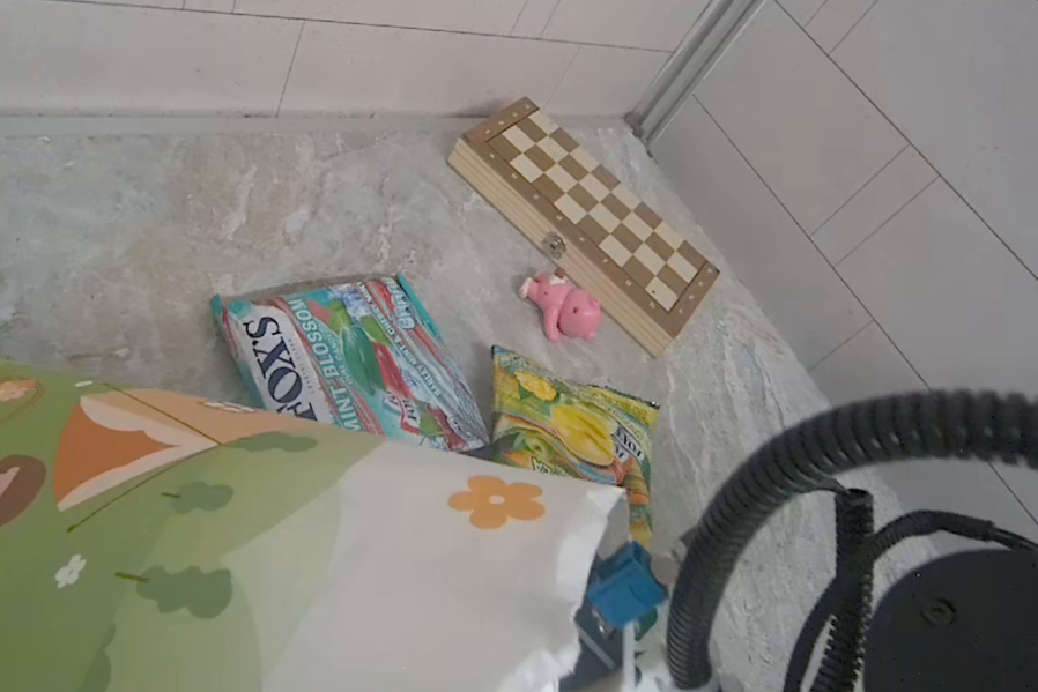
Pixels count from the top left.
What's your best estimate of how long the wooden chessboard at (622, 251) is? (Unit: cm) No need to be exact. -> Estimated 24 centimetres.
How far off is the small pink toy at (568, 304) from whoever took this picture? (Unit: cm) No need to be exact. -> Somewhere near 62 centimetres.
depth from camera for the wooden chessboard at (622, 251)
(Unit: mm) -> It's 672 millimetres away.
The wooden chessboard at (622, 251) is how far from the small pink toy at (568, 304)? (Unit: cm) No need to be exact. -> That's roughly 9 centimetres.
